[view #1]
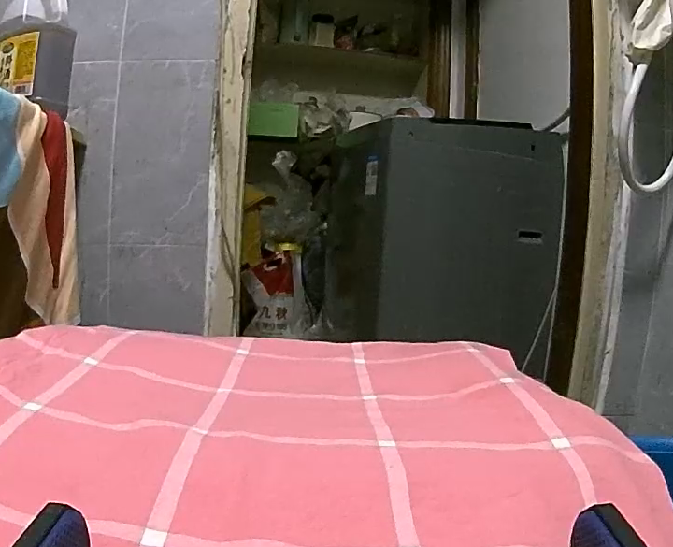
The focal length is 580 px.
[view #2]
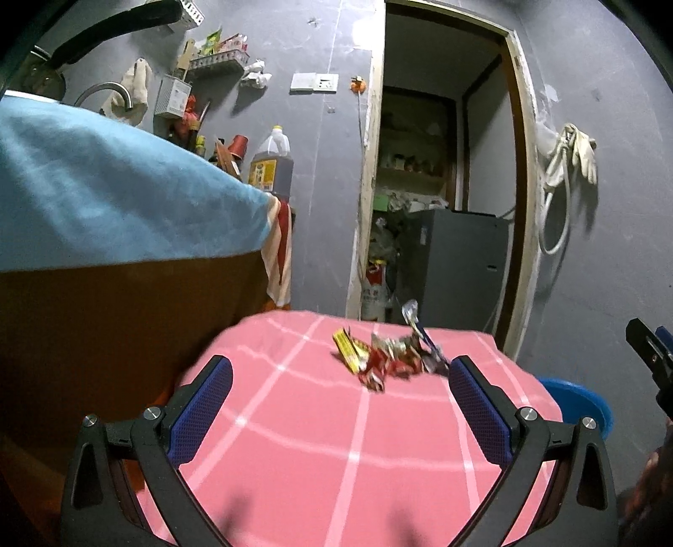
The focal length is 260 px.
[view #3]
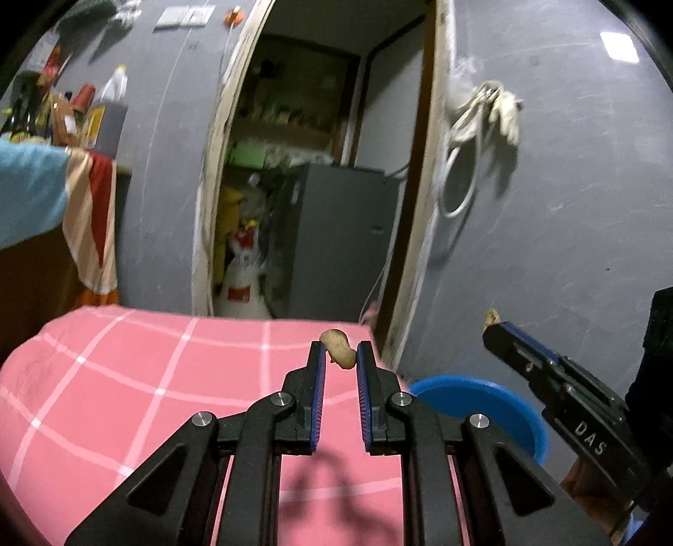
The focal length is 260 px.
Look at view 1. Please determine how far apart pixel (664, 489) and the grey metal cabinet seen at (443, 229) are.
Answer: approximately 1.07 m
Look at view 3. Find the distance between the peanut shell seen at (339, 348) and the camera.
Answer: approximately 0.12 m
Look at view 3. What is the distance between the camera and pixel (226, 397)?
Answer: approximately 0.21 m
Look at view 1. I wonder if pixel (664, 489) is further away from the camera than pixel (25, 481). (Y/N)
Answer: Y
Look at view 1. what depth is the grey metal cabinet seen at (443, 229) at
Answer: approximately 1.33 m
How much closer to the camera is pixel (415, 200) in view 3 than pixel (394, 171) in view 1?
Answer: 0.40 m
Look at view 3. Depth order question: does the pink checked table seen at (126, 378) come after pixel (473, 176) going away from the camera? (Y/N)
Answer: N
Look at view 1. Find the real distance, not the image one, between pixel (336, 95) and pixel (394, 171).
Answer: approximately 1.00 m
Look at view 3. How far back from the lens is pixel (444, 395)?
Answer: approximately 0.42 m
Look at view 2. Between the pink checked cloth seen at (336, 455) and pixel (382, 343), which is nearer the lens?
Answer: the pink checked cloth seen at (336, 455)
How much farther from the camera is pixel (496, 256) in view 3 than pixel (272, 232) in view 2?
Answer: 0.14 m
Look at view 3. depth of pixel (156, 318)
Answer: approximately 0.29 m
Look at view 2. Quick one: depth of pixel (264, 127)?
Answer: approximately 0.77 m
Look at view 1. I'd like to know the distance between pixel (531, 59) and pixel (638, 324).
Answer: approximately 0.95 m
